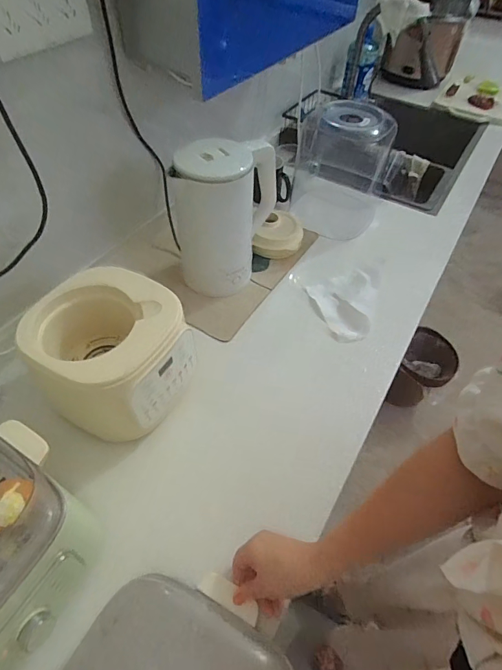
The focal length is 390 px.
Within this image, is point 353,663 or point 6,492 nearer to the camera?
point 6,492

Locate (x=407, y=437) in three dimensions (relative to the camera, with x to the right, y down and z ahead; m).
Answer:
(0.549, 0.359, 1.379)

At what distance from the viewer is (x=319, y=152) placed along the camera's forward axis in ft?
3.30

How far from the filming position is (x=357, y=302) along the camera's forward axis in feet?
2.56

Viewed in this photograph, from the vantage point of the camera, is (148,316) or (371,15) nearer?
(148,316)

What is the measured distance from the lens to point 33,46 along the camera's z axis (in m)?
0.49

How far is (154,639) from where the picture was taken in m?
0.41

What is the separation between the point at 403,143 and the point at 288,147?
0.57 meters

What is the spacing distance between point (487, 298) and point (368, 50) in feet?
4.40

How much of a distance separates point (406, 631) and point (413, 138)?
4.694 feet

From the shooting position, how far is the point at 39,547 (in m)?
0.42

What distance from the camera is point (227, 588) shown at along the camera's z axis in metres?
0.47

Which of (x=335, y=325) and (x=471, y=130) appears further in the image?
(x=471, y=130)

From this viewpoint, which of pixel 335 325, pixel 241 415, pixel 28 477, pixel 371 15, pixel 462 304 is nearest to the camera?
pixel 28 477

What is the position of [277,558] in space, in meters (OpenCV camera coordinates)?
(0.028, 0.242, 0.428)

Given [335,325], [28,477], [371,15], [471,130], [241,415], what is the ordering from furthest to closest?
1. [471,130]
2. [371,15]
3. [335,325]
4. [241,415]
5. [28,477]

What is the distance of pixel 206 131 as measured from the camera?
1.45 metres

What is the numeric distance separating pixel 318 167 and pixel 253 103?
1.639ft

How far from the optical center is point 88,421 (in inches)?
21.40

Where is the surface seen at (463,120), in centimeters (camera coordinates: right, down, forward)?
(75.6, -76.2, 140.1)

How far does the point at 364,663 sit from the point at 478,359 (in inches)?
46.17

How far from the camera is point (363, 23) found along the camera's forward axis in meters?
1.17

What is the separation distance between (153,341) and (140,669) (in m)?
0.35
